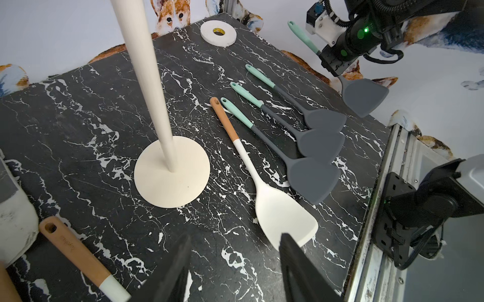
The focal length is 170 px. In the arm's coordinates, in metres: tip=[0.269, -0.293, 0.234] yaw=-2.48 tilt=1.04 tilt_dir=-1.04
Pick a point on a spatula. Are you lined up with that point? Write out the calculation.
Spatula: pixel (281, 214)
Where the gripper would land if lowered straight down: (208, 253)
Offset right in the image ≈ 0.126 m
Offset up in the image ≈ 0.058 m
Image right, in the arm's axes = (cos(yaw), sin(yaw)) = (cos(-2.48), sin(-2.48)) = (-0.789, -0.614)
Image up, in the arm's axes = (-sin(yaw), cos(yaw)) = (0.614, -0.789)
Move = offset right * image right + offset up * image up = 0.126 * (-0.789, -0.614) + 0.058 * (0.614, -0.789) = (-0.064, -0.123) m
New position = tip + move = (0.269, -0.293) + (-0.064, -0.123) = (0.205, -0.416) m
Distance to move = sqrt((-0.064)^2 + (-0.123)^2) = 0.139 m
Lined up (within 0.02 m)? 0.139 >= 0.02, so no
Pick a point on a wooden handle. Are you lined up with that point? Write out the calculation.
Wooden handle: pixel (53, 228)
Where the gripper would land if lowered straight down: (208, 253)
Offset right in the image ≈ -0.232 m
Offset up in the image ≈ 0.029 m
Image right, in the arm's axes = (cos(yaw), sin(yaw)) = (cos(-2.48), sin(-2.48)) = (-0.789, -0.614)
Image up, in the arm's axes = (-sin(yaw), cos(yaw)) = (0.614, -0.789)
Move = offset right * image right + offset up * image up = -0.232 * (-0.789, -0.614) + 0.029 * (0.614, -0.789) = (0.201, 0.120) m
New position = tip + move = (0.269, -0.293) + (0.201, 0.120) = (0.470, -0.173) m
Distance to move = sqrt(0.201^2 + 0.120^2) = 0.234 m
Lined up (within 0.02 m)? 0.234 >= 0.02, so no
